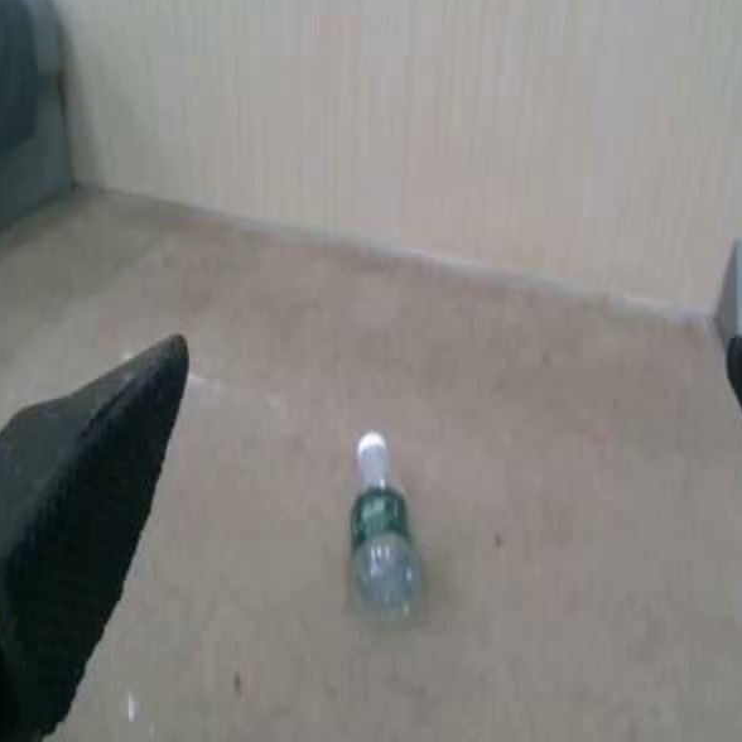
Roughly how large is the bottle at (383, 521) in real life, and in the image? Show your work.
Actual size ≈ 16.0 cm
Edges: (382, 435), (386, 613)
Size in pixels = √((386 - 382)² + (613 - 435)²) = 178 px
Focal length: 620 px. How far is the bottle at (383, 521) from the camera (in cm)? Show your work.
Depth = focal length · actual size / size in pixels = 620 · 16.0 / 178 = 55.7 cm
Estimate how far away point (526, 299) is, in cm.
106.3
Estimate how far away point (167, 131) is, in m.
1.200
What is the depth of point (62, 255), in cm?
104.8
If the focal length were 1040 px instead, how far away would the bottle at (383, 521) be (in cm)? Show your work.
Depth = focal length · actual size / size in pixels = 1040 · 16.0 / 178 = 93.5 cm
